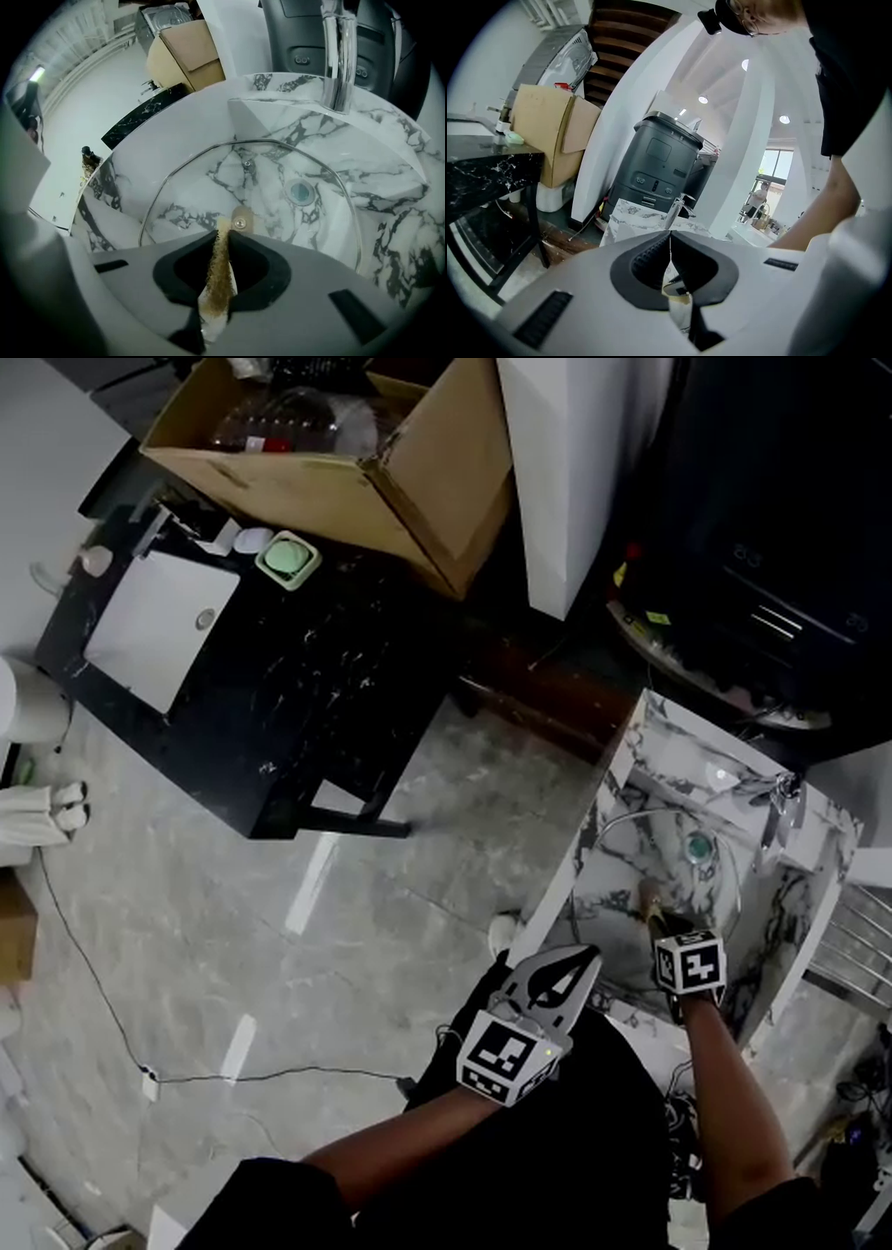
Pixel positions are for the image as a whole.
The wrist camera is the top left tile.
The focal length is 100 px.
Q: So how far away from us is the surface at column 282, row 134 in this picture?
A: ~16.6 cm
Q: which is nearer, the surface at column 241, row 188 or the surface at column 249, row 235
A: the surface at column 249, row 235
Q: Estimate the distance between the camera and the surface at column 169, row 139.
A: ~16.6 cm
Q: Please give distance of the surface at column 276, row 238 from the surface at column 282, row 134.
A: ~17.5 cm
